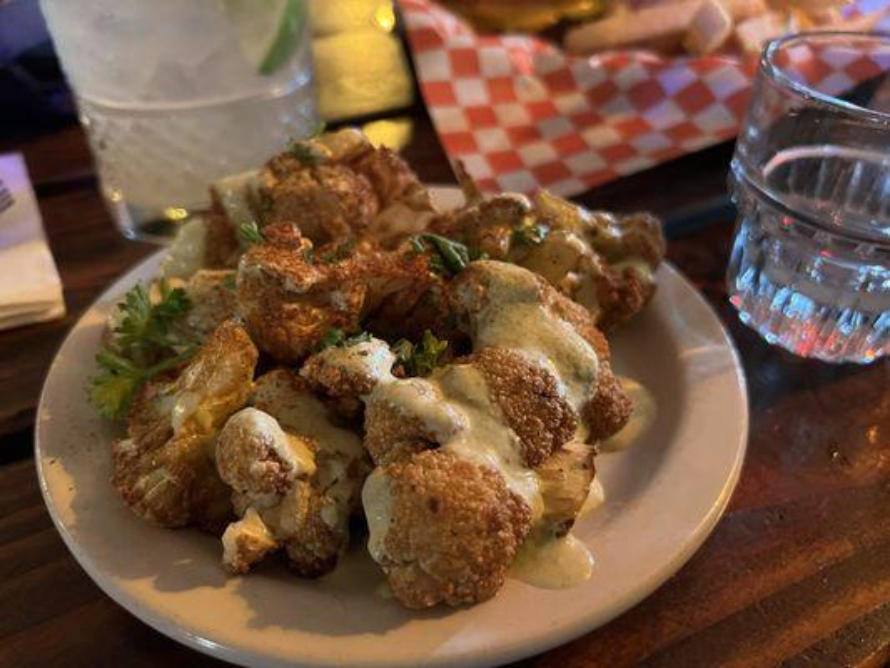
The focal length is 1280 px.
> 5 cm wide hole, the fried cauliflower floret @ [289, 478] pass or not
yes
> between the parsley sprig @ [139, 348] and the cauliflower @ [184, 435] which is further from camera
the parsley sprig
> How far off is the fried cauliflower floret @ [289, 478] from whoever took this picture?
302 mm
